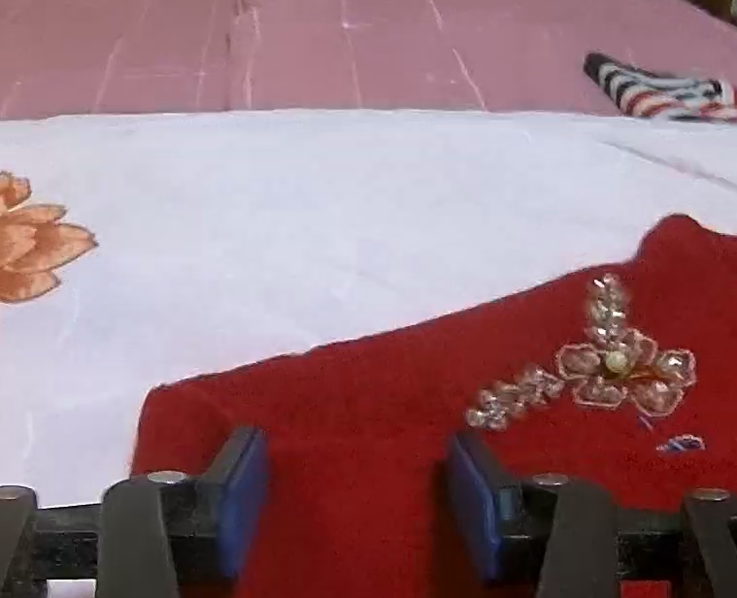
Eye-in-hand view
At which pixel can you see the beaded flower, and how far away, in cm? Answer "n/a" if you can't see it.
(x=619, y=367), 18.0 centimetres
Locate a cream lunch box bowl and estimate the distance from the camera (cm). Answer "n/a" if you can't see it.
n/a
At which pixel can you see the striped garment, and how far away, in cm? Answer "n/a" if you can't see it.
(x=678, y=94), 88.8 centimetres
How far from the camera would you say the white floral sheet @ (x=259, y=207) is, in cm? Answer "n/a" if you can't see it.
Somewhere near 23.3 centimetres.
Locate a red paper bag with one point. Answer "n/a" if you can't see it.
n/a
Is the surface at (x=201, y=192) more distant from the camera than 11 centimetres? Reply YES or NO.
YES
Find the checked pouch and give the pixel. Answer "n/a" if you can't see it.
n/a
